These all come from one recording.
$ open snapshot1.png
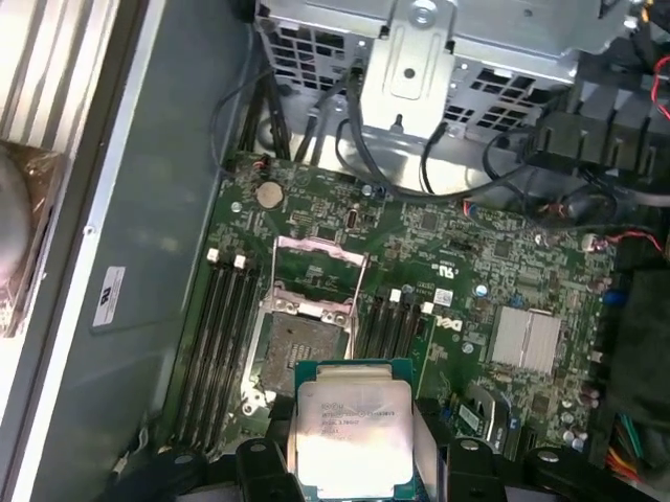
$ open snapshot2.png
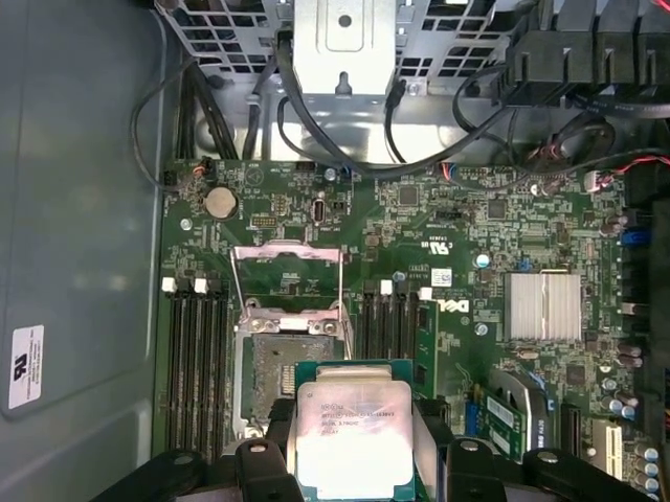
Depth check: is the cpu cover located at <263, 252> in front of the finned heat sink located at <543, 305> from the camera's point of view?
Yes
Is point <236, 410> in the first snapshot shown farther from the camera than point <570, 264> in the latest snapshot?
Yes
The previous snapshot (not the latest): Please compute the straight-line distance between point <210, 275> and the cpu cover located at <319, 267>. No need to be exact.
3 in
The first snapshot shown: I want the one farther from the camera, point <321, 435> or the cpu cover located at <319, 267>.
The cpu cover located at <319, 267>
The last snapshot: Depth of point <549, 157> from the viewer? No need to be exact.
11 in
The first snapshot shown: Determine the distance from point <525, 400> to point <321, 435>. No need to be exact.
8 in
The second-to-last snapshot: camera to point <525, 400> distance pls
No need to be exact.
12 in
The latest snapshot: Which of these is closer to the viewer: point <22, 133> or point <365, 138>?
Point <22, 133>
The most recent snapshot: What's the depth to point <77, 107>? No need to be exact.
7 in
